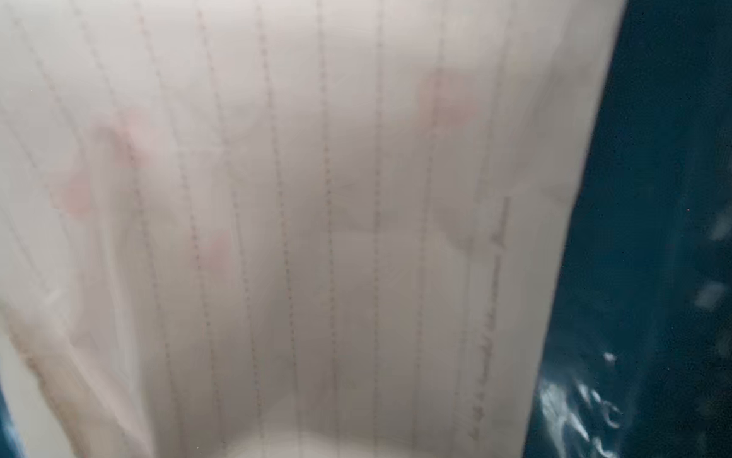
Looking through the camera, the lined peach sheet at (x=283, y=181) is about 6.4cm away.
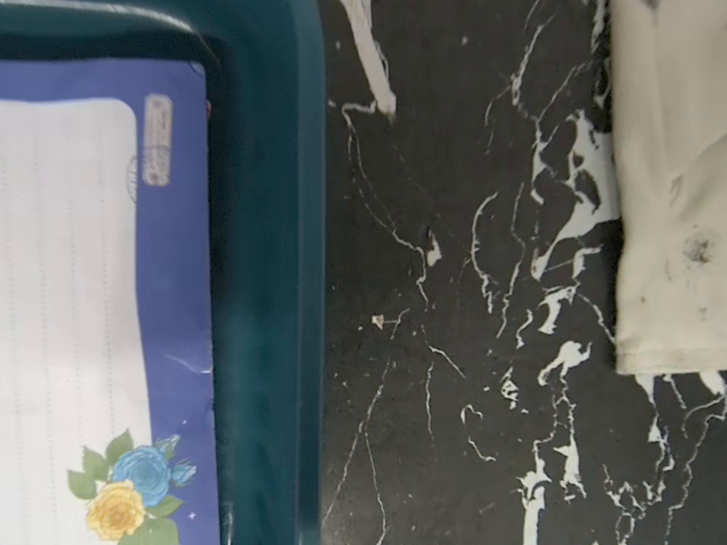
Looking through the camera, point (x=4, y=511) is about 14.8cm away.
